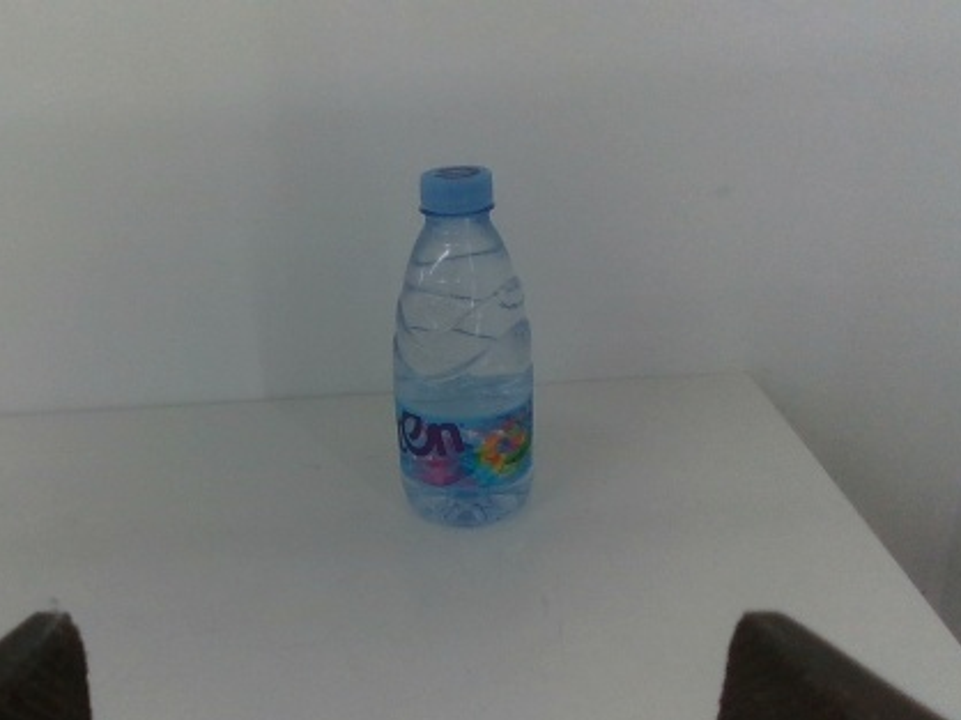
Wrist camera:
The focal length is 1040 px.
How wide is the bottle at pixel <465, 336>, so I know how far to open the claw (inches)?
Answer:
~2.5 inches
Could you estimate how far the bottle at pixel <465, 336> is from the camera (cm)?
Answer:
~46.3 centimetres
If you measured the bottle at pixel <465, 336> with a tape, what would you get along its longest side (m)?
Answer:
~0.167 metres
